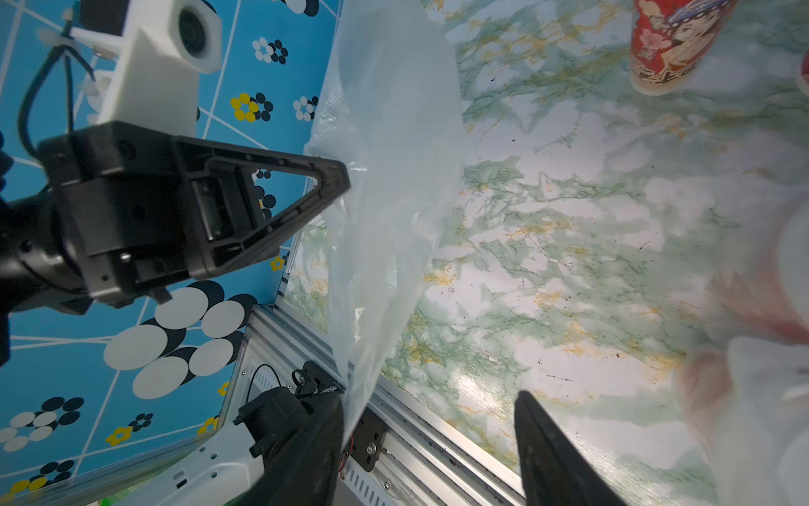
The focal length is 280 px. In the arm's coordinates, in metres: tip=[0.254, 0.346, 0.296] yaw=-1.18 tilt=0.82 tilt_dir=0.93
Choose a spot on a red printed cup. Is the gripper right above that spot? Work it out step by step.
Red printed cup: pixel (678, 27)
Where the gripper would land: (535, 342)
Offset right in the image ≈ 0.136 m
Offset up in the image ≈ 0.236 m
Image right, in the arm's axes = (cos(yaw), sin(yaw)) = (cos(-1.18), sin(-1.18)) = (0.381, -0.925)
Image up, in the arm's axes = (-sin(yaw), cos(yaw)) = (0.925, 0.381)
Move = offset right * image right + offset up * image up = 0.136 * (0.381, -0.925) + 0.236 * (0.925, 0.381) = (0.270, -0.036) m
Goal = tip + move = (0.254, 0.346) + (0.270, -0.036) = (0.524, 0.310) m
Distance to move = sqrt(0.270^2 + (-0.036)^2) = 0.272 m
Lined up (within 0.02 m)? 0.272 >= 0.02, so no
